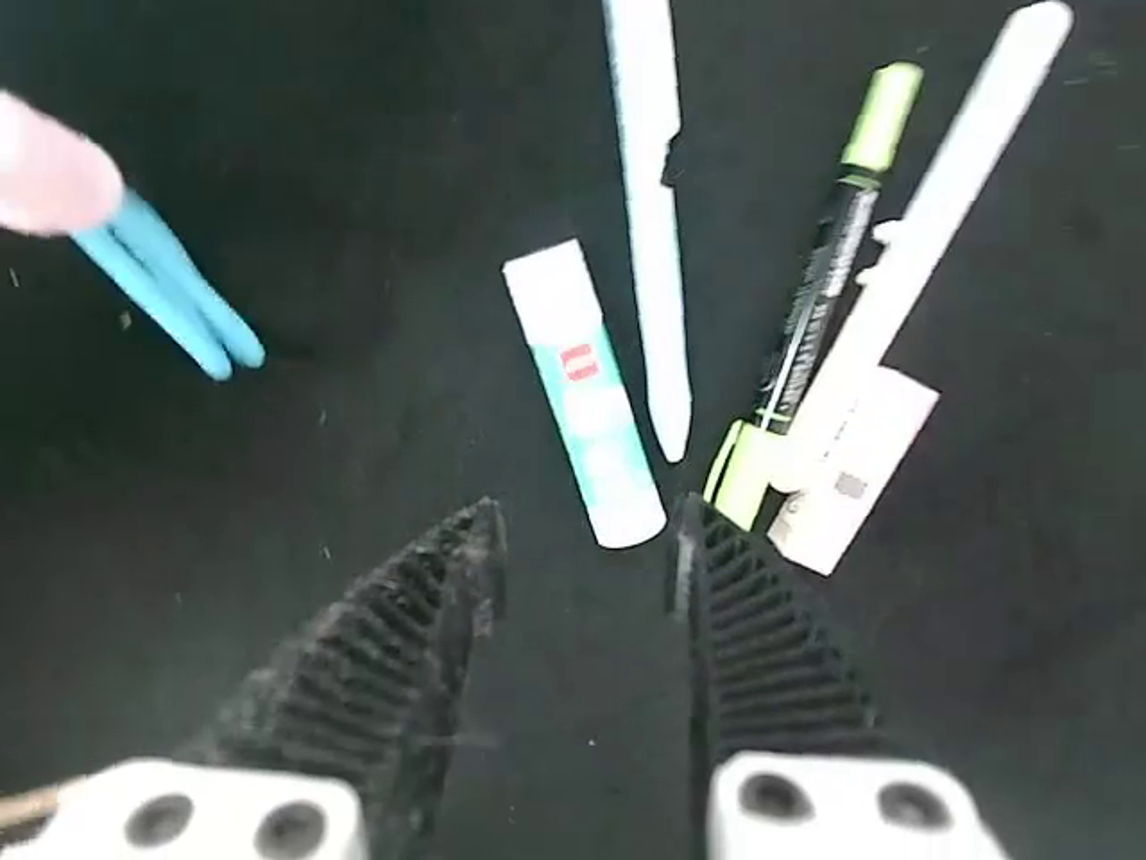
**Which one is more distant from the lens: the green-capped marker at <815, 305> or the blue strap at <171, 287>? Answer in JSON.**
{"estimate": "green-capped marker"}

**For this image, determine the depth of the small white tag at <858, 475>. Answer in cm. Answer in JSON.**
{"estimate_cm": 24.4}

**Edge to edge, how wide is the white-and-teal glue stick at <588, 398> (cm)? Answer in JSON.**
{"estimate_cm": 2.0}

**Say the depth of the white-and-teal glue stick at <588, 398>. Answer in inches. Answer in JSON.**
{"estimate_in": 8.2}

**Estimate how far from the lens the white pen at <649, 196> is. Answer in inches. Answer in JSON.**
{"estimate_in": 8.4}

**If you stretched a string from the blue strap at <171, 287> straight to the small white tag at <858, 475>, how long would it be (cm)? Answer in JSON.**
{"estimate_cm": 19.4}

